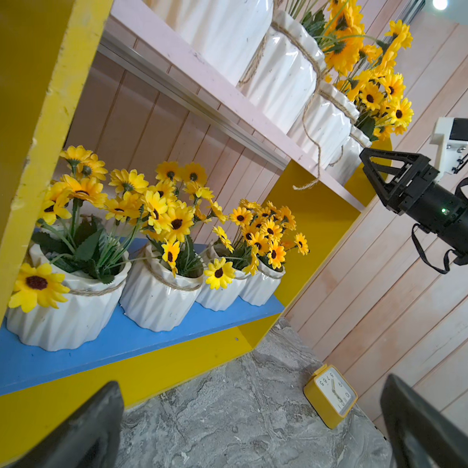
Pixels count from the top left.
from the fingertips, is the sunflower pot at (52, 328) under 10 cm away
no
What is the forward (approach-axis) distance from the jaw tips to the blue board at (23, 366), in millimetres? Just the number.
89
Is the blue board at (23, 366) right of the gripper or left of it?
left
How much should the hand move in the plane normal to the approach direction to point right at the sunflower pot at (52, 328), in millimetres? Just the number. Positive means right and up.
-174, -80
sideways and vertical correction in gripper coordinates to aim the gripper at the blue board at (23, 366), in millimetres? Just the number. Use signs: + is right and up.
-192, -100
